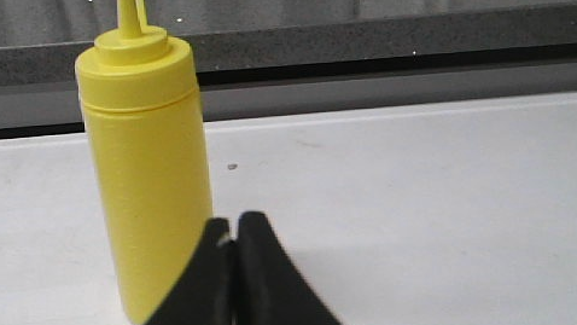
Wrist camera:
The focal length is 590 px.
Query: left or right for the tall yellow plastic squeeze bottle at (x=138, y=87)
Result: left
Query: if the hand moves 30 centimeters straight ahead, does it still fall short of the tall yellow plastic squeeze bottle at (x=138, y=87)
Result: no
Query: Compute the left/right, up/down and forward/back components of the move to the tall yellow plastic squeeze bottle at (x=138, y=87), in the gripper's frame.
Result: 5.1 centimeters left; 2.6 centimeters down; 17.3 centimeters forward
